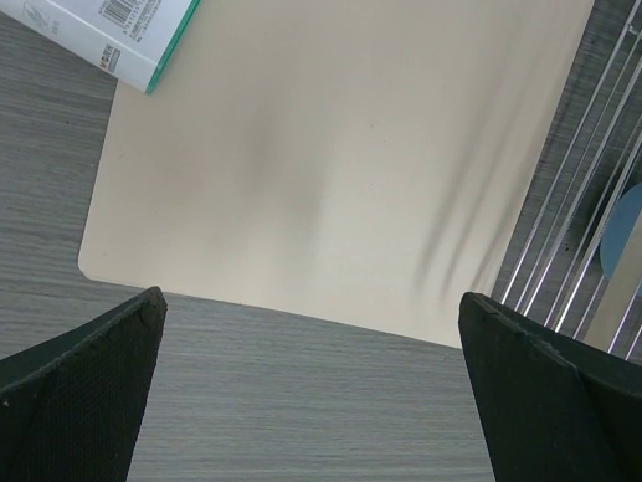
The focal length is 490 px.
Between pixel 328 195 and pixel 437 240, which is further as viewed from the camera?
pixel 437 240

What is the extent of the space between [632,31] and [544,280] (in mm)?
171

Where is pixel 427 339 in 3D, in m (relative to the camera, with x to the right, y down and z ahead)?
(0.067, 0.061, 0.303)

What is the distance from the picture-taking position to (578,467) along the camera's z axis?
0.272ft

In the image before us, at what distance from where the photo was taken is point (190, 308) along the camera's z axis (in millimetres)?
267

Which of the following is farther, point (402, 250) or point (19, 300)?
point (402, 250)

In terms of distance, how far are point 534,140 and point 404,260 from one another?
0.105 metres

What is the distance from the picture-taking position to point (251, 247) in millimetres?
266

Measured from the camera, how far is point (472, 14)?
26.3 centimetres

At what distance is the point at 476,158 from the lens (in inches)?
11.14

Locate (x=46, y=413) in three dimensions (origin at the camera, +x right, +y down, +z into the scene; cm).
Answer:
(-4.7, 3.0, 8.4)

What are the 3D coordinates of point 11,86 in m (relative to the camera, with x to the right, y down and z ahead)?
(-0.139, -0.070, 0.219)

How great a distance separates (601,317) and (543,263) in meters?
0.104

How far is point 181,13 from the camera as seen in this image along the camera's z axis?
0.724 ft

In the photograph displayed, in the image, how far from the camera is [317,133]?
0.260 metres

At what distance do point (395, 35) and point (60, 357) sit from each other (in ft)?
0.752

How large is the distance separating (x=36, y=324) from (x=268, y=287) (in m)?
0.119

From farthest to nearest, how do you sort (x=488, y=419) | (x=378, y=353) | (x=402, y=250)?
(x=378, y=353) → (x=402, y=250) → (x=488, y=419)

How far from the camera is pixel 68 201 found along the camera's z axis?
23.7 cm

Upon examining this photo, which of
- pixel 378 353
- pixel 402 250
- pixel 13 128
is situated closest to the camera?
pixel 13 128

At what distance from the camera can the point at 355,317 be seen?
290 mm

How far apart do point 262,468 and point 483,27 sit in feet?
0.961

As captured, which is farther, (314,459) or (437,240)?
(314,459)
